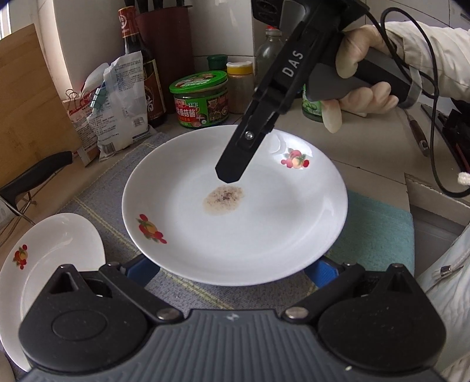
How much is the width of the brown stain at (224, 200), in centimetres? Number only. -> 3.6
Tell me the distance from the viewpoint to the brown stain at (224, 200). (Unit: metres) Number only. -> 0.185
